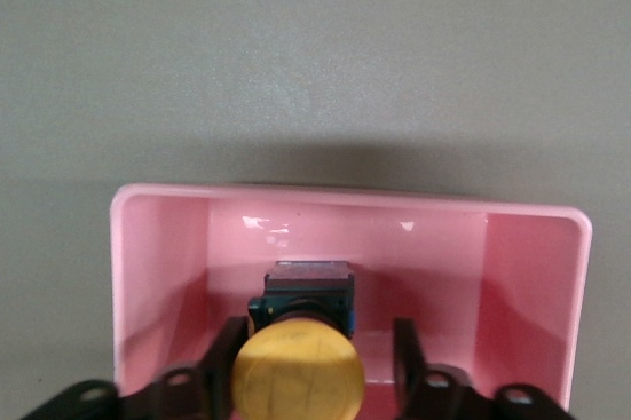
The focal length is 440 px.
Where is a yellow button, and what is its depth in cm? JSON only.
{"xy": [298, 385], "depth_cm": 12.4}
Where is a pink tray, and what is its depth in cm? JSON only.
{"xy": [486, 276], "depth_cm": 20.4}
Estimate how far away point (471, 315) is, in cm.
21.0
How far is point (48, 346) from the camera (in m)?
0.206
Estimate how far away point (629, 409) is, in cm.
22.1
